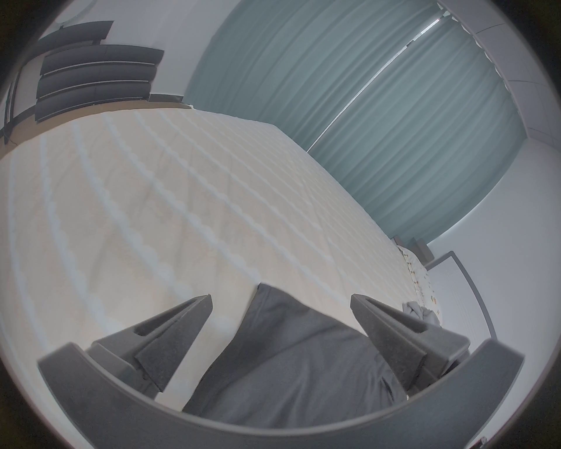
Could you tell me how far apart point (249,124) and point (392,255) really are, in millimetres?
It comes to 1152 mm.

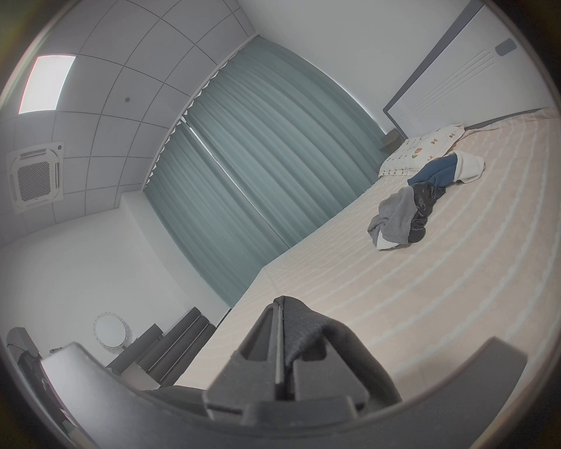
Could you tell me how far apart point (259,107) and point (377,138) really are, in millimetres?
It comes to 1406 mm.

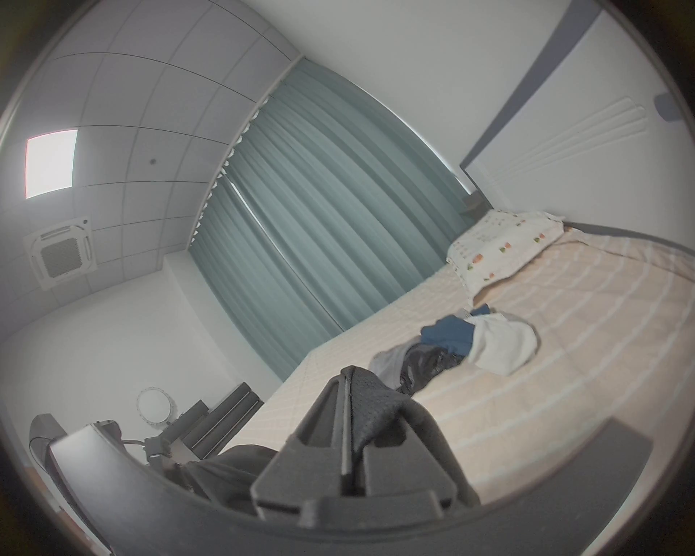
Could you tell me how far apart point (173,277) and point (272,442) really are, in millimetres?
It comes to 2961 mm.

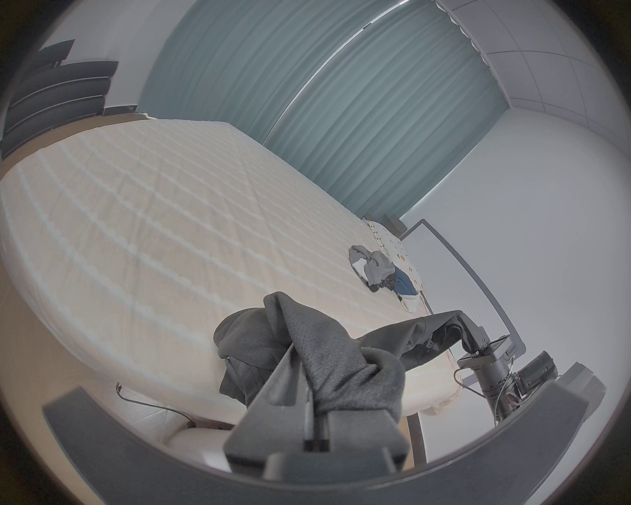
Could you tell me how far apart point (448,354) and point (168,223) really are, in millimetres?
It comes to 1438 mm.

